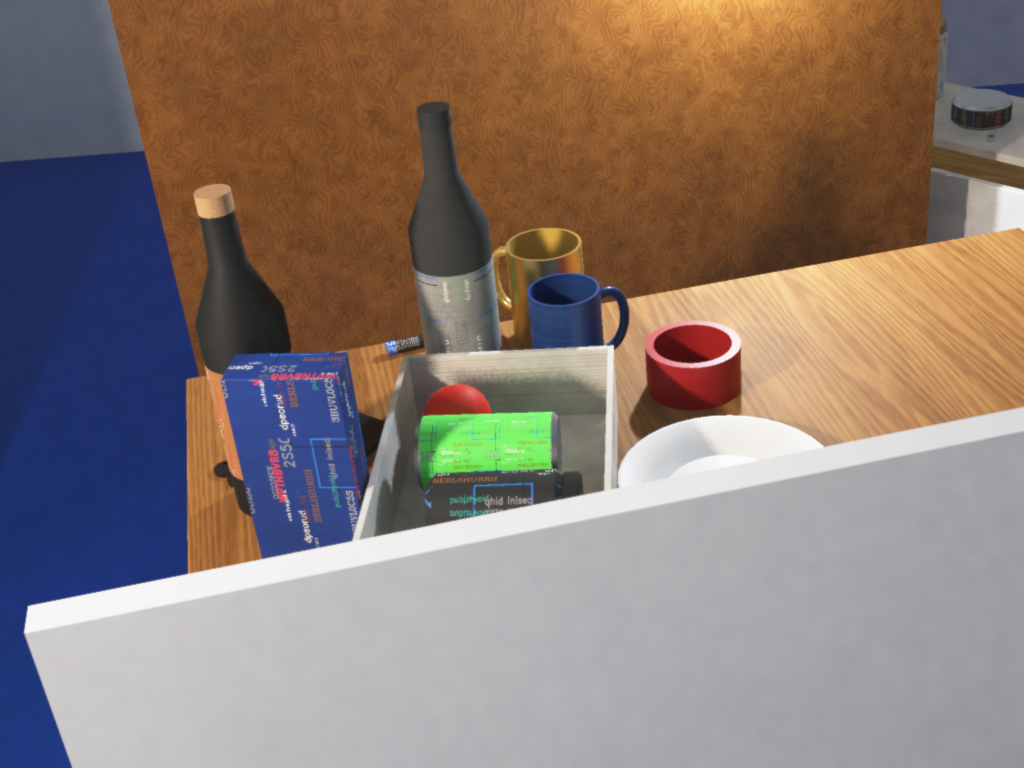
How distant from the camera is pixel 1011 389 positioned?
1.311 metres

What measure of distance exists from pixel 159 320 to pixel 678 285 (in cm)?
213.3

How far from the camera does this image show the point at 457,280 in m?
1.292

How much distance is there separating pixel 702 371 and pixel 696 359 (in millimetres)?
90

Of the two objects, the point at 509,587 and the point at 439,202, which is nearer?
the point at 509,587

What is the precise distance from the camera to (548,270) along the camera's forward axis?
139.6 centimetres

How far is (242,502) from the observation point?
49.10 inches

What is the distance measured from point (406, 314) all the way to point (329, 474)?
662 mm

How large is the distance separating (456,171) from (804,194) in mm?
684

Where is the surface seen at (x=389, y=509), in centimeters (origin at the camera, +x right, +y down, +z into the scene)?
(-10.6, 10.9, 120.0)

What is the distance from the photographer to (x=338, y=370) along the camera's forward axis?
1.085 meters

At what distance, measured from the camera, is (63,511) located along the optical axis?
9.538 feet

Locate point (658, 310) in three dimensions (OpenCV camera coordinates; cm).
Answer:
(16.0, -8.0, 151.1)

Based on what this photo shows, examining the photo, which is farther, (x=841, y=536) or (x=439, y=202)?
(x=439, y=202)

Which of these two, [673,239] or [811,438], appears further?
[673,239]

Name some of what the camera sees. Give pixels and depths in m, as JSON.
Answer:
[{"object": "bottle", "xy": [451, 248], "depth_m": 1.275}, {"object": "can", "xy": [486, 443], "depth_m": 1.174}]

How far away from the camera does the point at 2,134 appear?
4736 millimetres

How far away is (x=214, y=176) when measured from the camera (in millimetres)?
1627
